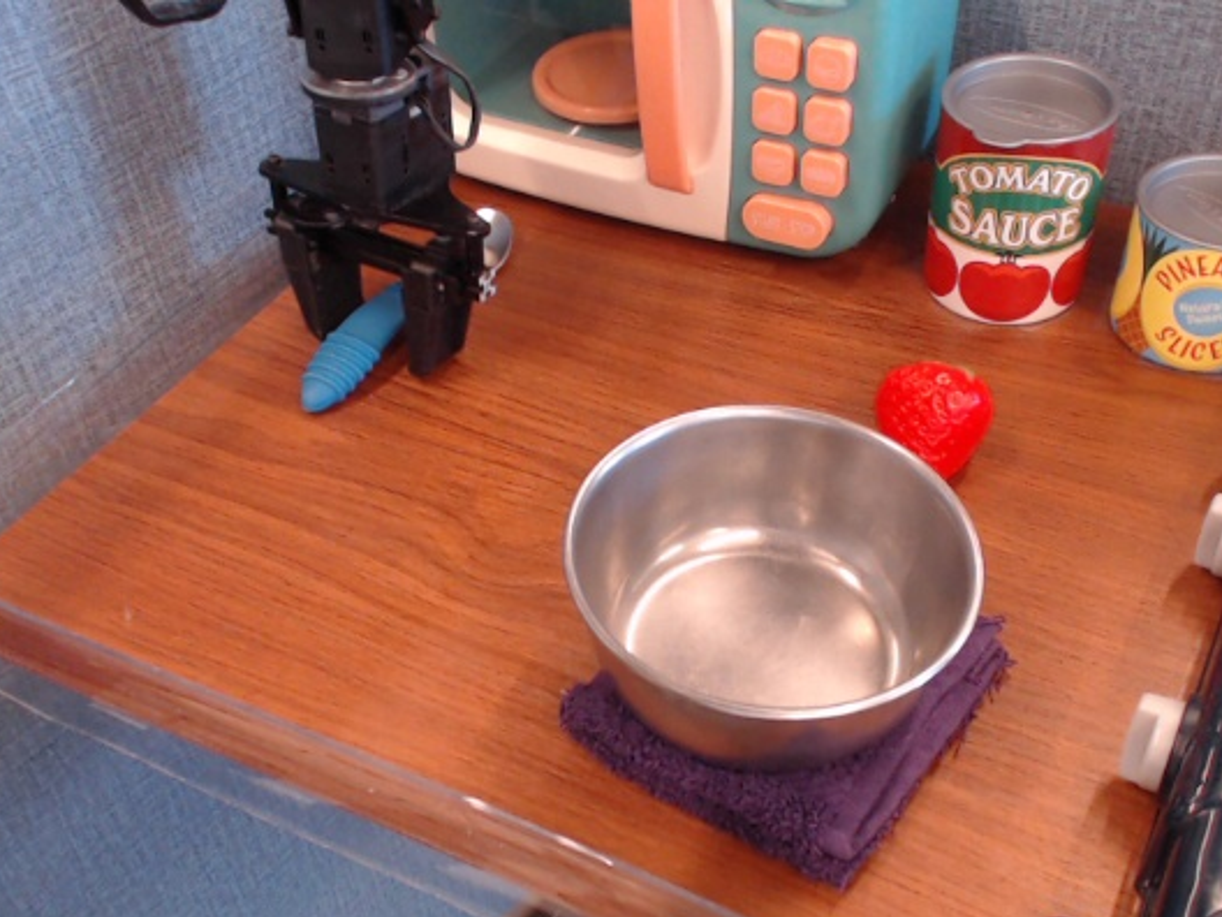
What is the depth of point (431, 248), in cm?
51.6
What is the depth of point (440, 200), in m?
0.520
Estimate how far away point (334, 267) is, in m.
0.558
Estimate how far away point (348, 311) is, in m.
0.572
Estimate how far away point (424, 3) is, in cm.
49.5
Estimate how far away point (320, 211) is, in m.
0.544
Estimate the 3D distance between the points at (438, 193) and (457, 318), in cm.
4.9
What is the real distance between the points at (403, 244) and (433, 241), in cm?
1.9
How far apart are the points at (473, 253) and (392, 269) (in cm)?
4.0
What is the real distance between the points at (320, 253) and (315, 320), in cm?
2.7
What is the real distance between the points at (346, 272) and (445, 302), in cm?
6.5
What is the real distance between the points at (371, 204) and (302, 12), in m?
0.068
